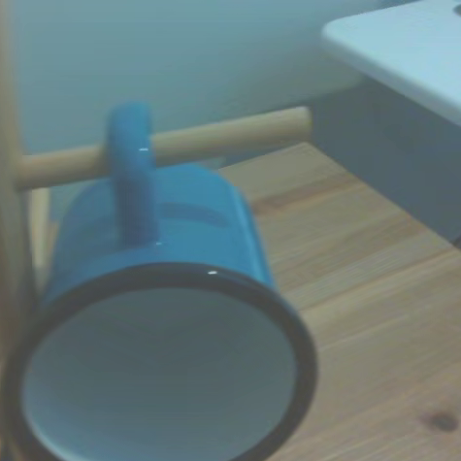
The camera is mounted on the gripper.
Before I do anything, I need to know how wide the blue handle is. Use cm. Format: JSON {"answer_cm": 1.1}
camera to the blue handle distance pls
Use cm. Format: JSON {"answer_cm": 15.5}
